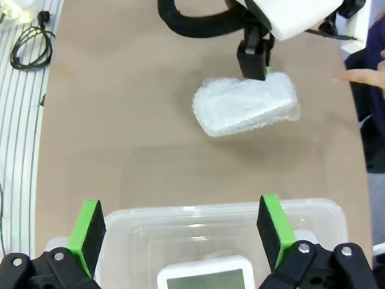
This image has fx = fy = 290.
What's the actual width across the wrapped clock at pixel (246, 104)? 7.5 centimeters
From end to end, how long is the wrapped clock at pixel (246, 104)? 15.7 centimeters
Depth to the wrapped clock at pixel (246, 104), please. 40.9 centimeters
